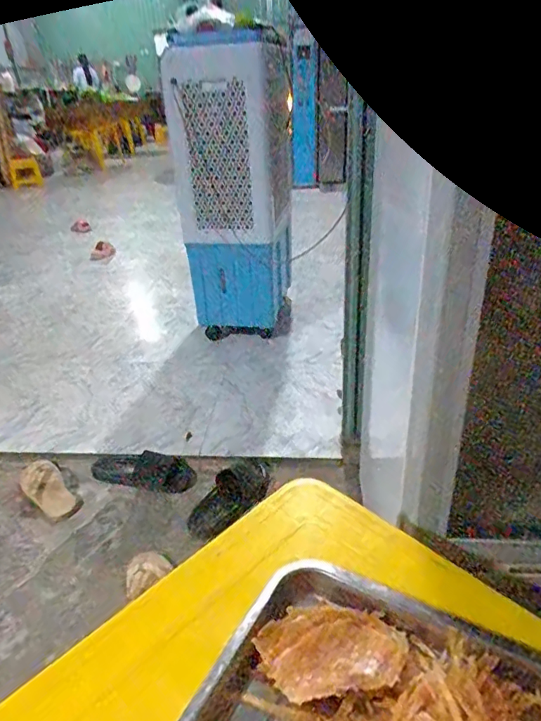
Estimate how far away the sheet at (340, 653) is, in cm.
39.3
